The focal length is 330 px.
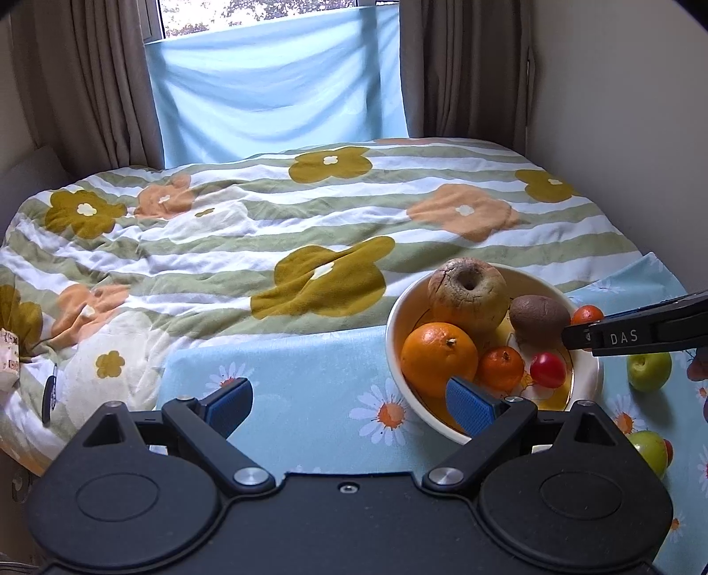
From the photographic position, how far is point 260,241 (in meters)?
0.76

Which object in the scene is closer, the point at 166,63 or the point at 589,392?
the point at 589,392

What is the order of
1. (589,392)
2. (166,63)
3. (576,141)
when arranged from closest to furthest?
(589,392), (576,141), (166,63)

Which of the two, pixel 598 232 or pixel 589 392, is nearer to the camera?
pixel 589 392

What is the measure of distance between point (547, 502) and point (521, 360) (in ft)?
0.73

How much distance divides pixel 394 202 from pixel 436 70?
2.539ft

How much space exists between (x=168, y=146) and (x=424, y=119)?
3.860ft

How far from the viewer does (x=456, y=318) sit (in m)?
0.26

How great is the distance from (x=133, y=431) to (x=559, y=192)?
1081mm

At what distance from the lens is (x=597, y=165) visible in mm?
820

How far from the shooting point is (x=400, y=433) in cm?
24.3

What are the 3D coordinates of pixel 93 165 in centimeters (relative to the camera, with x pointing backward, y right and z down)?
(-102.8, -112.5, -62.4)

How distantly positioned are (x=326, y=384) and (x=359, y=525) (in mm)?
232

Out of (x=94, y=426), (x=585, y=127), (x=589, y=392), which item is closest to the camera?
(x=94, y=426)

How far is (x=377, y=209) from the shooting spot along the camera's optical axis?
0.80 meters

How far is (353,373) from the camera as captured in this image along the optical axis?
28.4cm

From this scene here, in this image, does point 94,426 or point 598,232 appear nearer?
point 94,426

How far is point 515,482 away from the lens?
2.17 inches

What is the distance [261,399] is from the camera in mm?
271

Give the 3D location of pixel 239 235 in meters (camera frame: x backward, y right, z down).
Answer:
(-0.781, -0.272, -0.178)

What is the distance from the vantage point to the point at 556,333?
10.07 inches

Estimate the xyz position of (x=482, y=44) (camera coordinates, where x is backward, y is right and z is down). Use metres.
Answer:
(-0.941, 0.547, -1.075)

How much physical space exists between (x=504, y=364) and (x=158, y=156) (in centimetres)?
158.0
